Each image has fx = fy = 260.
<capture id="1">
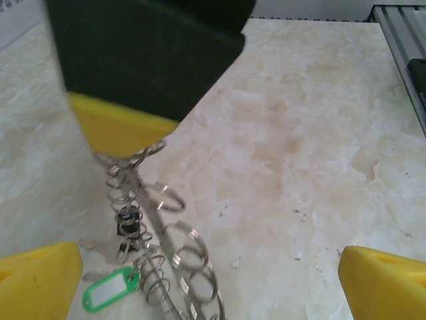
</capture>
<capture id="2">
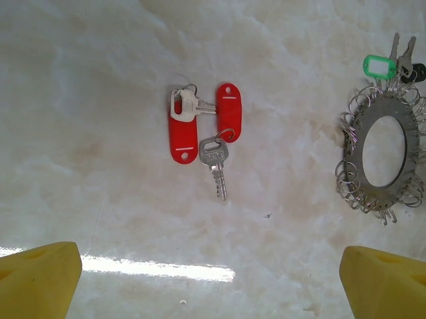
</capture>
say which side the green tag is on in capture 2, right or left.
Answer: right
